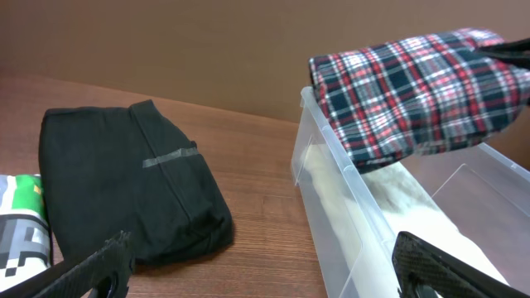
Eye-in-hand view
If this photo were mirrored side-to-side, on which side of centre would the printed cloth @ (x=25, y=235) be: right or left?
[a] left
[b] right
b
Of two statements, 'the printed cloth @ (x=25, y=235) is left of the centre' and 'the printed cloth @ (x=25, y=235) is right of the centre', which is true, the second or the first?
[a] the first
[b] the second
a
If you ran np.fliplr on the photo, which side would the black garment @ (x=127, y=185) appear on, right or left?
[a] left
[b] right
b
